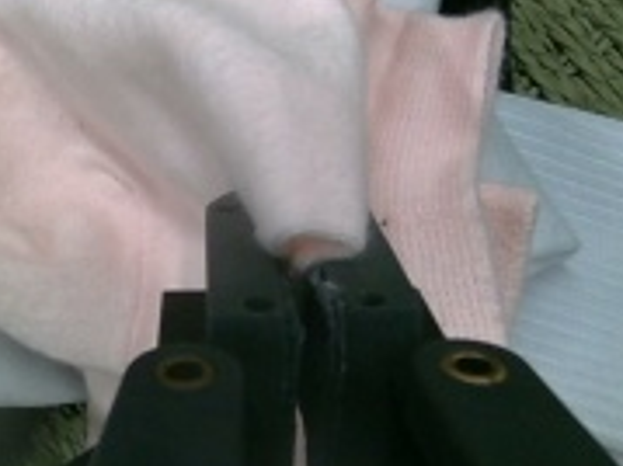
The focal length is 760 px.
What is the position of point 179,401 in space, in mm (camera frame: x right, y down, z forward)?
(-12, 15, 67)

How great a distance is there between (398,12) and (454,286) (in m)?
0.048

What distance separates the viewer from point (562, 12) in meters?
0.185

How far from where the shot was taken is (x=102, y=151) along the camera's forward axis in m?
0.121

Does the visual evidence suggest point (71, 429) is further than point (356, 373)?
Yes

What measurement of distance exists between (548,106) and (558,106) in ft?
0.037

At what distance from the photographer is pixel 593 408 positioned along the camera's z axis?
0.152m

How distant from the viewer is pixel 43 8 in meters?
0.102

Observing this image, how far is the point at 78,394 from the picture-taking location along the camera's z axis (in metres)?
0.149

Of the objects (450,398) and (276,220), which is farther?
(276,220)

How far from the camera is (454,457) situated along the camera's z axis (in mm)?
65

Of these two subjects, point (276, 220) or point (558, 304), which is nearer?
point (276, 220)

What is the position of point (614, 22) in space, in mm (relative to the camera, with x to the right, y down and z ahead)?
(69, -49, 184)

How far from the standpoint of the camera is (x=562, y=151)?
6.56 inches

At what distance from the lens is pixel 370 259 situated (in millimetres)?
92

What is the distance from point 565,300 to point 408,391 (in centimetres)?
9.2

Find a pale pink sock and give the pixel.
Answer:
(144, 119)
